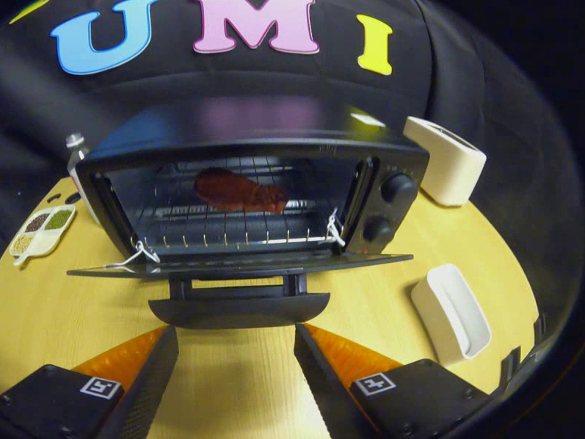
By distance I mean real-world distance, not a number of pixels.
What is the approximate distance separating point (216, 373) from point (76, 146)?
395 mm

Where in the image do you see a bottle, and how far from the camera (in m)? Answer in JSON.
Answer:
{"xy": [76, 155], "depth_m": 0.237}

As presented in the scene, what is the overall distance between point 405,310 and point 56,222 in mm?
613

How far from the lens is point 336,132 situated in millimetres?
202

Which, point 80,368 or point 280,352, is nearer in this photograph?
point 80,368

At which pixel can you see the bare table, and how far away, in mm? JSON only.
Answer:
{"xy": [51, 320], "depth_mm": 169}

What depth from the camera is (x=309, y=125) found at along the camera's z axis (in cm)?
21.0

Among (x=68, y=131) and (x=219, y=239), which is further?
(x=68, y=131)

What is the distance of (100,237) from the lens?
300 millimetres

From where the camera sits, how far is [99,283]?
0.237m

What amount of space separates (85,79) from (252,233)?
0.682 meters

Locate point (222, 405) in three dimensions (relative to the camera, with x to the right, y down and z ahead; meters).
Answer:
(-0.052, 0.205, 0.156)

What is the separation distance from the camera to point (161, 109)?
10.50 inches

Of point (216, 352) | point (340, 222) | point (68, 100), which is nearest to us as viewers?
point (216, 352)

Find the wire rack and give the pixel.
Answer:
(227, 220)

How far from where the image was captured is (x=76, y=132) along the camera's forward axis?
44.1 centimetres

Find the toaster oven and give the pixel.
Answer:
(256, 180)

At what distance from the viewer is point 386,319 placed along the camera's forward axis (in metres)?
0.256

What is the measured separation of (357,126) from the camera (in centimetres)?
22.9

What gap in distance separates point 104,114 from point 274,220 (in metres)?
0.611

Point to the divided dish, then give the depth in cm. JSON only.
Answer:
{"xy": [43, 231], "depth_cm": 27.0}

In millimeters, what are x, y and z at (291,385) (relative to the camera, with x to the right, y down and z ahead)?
(11, 184, 184)
